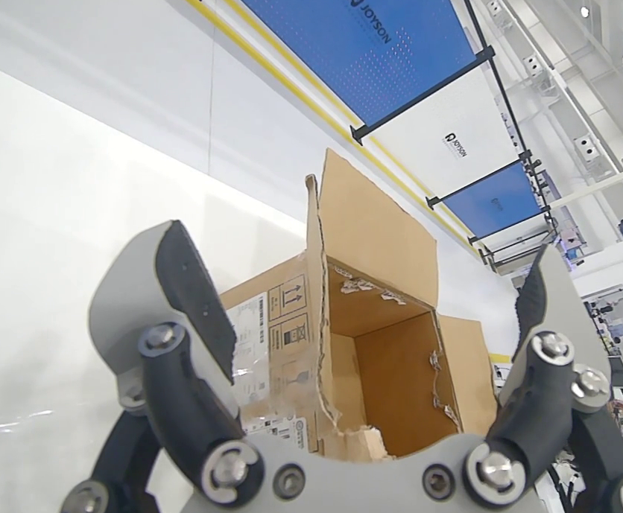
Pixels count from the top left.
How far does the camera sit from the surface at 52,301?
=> 0.33 m.
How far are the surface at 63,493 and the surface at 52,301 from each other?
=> 0.15 m.
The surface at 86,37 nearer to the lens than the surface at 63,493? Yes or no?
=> No.
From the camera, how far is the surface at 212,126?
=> 1.55 m.
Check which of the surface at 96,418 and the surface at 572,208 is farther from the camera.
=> The surface at 572,208.
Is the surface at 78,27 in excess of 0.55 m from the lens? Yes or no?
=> Yes.
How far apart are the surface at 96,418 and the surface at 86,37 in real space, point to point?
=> 1.38 m.
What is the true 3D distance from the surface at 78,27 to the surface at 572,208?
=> 8.29 m.
